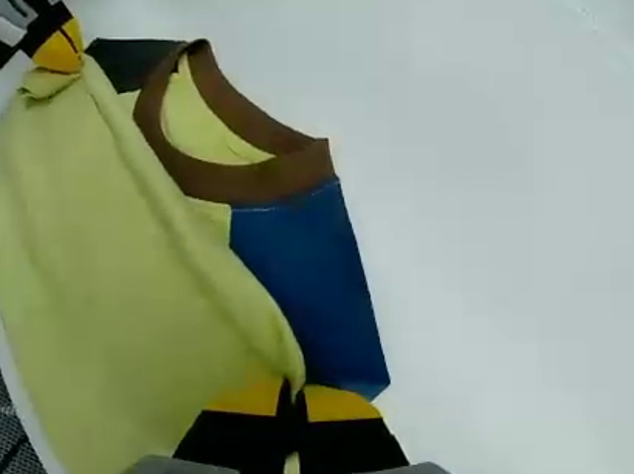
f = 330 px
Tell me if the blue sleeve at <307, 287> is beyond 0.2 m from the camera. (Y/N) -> N
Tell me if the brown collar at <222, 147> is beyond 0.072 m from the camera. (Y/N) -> Y
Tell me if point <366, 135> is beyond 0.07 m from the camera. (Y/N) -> Y
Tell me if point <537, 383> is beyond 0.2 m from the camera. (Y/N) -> N
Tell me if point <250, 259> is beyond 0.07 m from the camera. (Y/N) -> Y
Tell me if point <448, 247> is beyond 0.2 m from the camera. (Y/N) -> N
